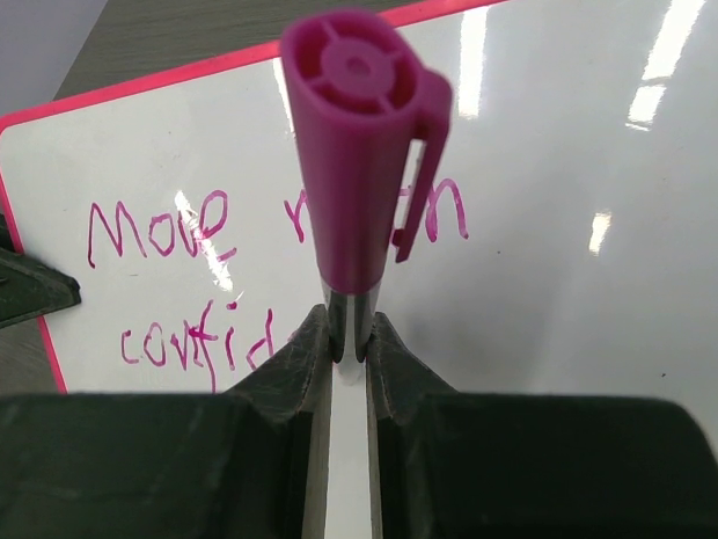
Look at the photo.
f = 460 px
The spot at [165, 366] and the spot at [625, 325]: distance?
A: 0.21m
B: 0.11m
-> A
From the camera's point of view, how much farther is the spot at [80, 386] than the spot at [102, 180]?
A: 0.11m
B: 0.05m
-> B
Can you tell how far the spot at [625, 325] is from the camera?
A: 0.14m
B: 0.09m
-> A
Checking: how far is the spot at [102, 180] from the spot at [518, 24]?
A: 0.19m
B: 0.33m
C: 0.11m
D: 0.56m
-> A
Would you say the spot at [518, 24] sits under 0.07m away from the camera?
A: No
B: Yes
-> A
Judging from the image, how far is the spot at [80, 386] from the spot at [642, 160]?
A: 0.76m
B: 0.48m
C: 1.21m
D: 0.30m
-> D
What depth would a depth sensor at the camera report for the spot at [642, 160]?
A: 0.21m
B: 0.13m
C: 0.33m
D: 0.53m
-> B
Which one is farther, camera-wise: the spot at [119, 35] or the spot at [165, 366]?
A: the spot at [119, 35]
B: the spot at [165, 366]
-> A
